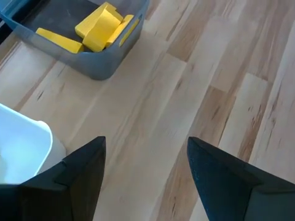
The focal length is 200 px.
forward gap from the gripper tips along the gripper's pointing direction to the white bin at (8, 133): 0.139 m.
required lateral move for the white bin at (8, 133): Left.
